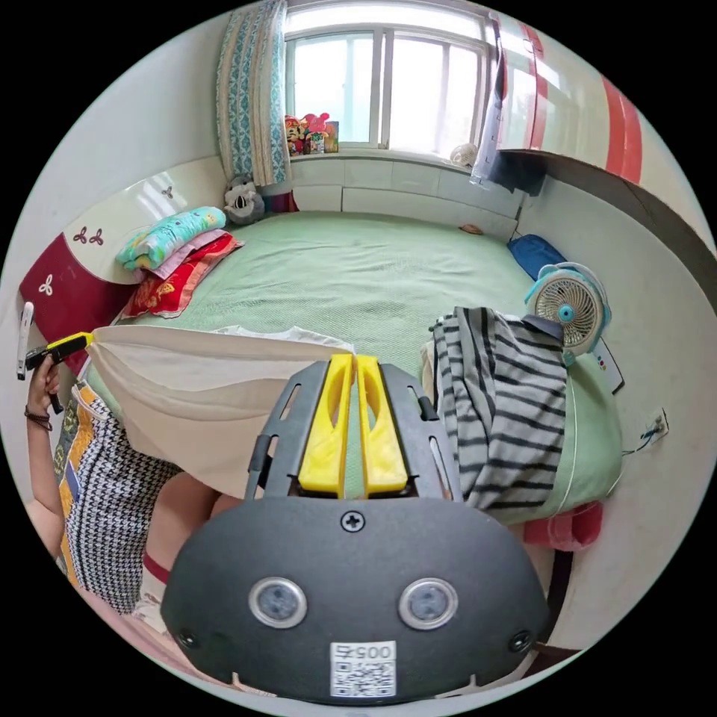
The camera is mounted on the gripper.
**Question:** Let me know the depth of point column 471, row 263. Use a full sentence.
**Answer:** From where the picture was taken, point column 471, row 263 is about 35.7 inches away.

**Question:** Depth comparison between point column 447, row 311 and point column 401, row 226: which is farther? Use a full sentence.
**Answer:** When point column 447, row 311 and point column 401, row 226 are compared by camera distance, the farther is point column 401, row 226.

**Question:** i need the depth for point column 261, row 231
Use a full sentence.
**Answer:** The distance between the lens and point column 261, row 231 is 44.0 inches.

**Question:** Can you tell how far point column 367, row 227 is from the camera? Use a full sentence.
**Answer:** By my estimate, point column 367, row 227 is 44.7 inches from the camera.

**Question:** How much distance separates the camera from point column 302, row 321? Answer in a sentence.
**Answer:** The distance between the camera and point column 302, row 321 comes out to 23.6 inches.

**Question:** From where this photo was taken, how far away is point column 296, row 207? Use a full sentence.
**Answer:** The distance from the camera to point column 296, row 207 is 52.0 inches.

